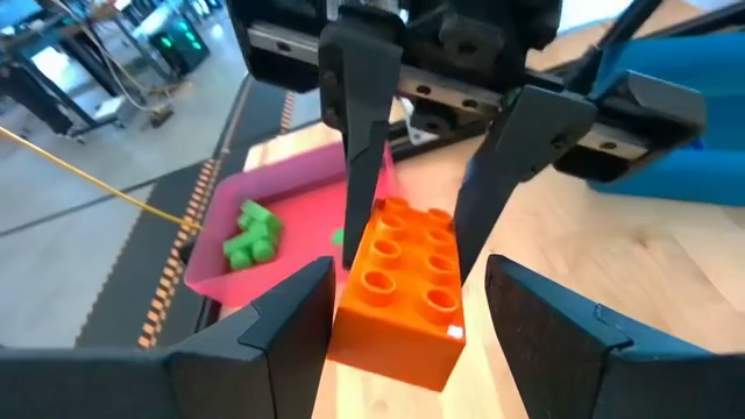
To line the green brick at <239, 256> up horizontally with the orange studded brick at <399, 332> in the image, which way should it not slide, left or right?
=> left
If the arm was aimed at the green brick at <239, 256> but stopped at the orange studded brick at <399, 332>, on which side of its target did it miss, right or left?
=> right
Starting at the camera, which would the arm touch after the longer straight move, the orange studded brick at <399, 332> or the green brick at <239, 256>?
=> the green brick
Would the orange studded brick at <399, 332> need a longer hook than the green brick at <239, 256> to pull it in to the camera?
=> no
